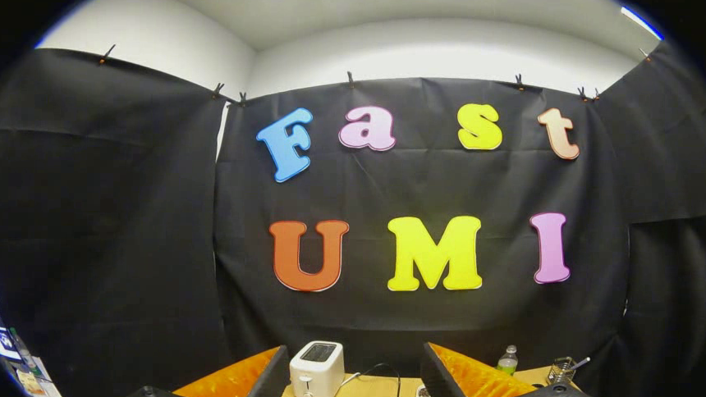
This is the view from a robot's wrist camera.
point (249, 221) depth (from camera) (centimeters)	100.0
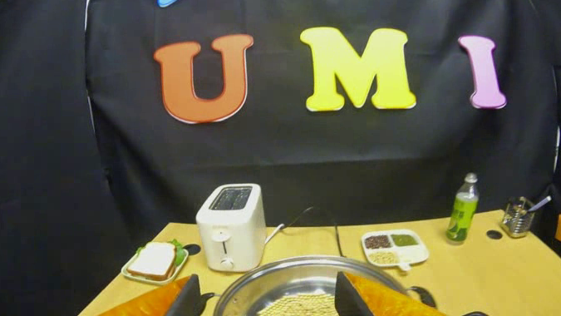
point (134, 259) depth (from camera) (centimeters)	49.9
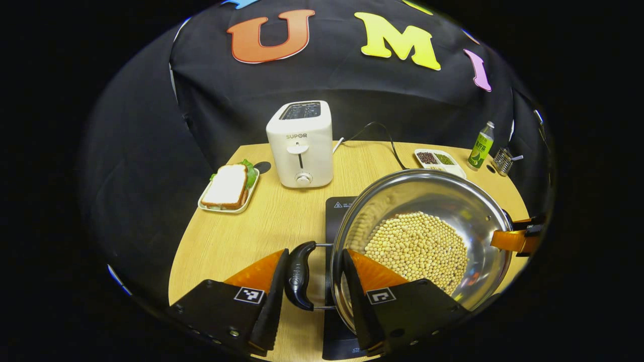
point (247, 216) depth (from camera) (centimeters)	29.1
